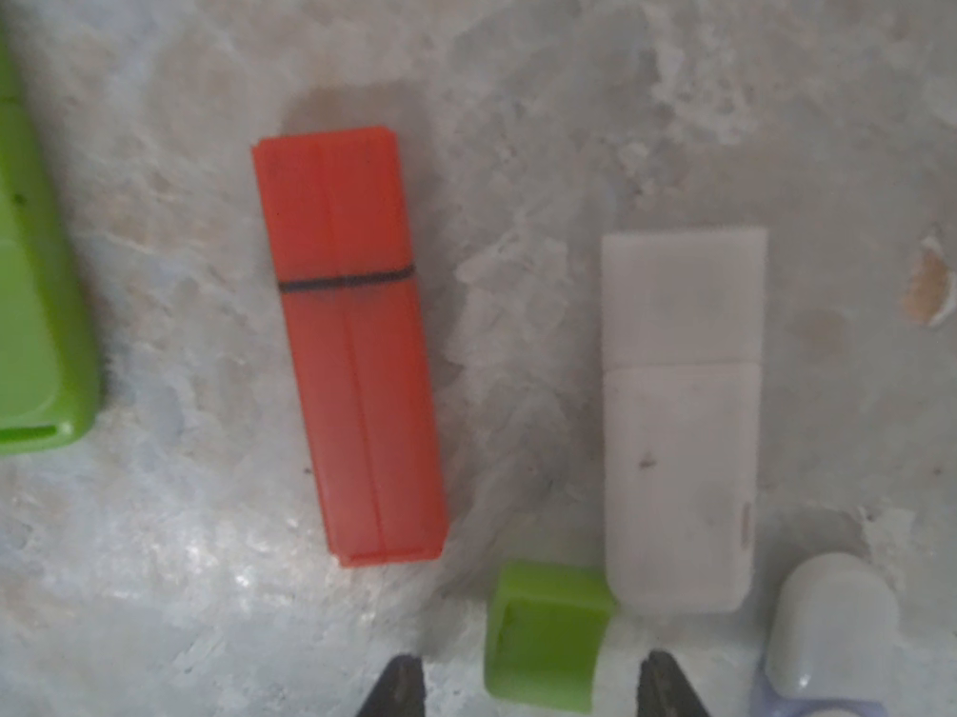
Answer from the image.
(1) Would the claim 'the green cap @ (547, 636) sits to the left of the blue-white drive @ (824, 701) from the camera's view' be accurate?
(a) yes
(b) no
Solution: (a)
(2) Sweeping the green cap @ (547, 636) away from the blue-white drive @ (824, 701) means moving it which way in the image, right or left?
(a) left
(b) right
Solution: (a)
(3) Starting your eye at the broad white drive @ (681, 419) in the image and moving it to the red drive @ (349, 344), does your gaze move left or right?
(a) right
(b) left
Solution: (b)
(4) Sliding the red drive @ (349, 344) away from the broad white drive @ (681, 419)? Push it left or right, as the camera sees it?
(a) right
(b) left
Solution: (b)
